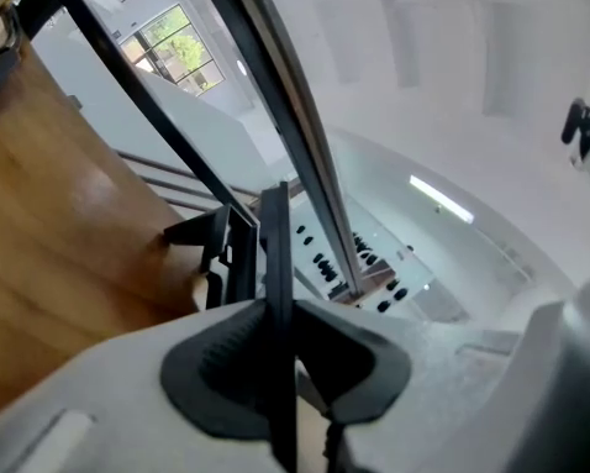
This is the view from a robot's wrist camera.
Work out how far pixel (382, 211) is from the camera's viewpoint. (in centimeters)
It's roughly 390.4 centimeters from the lens.
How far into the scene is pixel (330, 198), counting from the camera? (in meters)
I'd say 0.477 meters.
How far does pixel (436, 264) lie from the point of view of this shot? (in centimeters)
It's about 300.3 centimeters away.
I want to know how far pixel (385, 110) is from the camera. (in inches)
Its depth is about 95.5 inches.
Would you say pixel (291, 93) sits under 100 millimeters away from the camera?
no
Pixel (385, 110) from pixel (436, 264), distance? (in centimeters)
They're about 276.0 centimeters apart.
